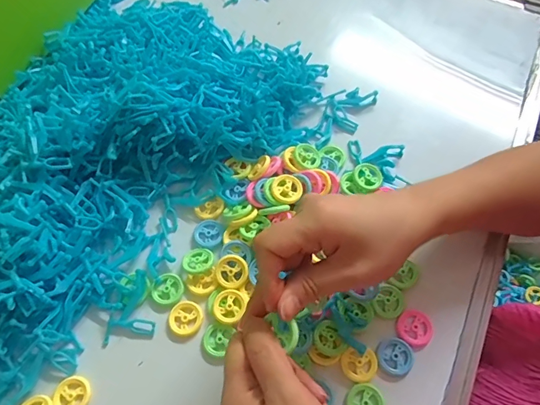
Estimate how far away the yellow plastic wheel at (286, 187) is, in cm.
39.5
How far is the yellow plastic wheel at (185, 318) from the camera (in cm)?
36.1
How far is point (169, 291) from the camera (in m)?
0.371
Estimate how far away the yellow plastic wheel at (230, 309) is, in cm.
36.3
